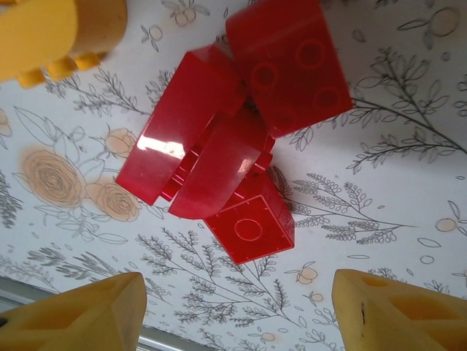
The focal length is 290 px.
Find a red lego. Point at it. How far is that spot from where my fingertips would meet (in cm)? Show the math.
Where the fingertips would meet: pixel (239, 284), depth ≈ 9.3 cm
Red lego: pixel (279, 38), depth ≈ 9.4 cm
Forward = object depth − fingertip depth = 9.4 − 9.3 = 0.1 cm
Right of the fingertips ≈ 1.4 cm
Down from the fingertips ≈ -8.1 cm
Straight-line distance = √(forward² + right² + down²) = √(0.1² + 1.4² + (-8.1)²) = 8.2 cm
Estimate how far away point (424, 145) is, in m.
0.120
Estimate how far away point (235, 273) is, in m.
0.177
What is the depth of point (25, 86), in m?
0.111
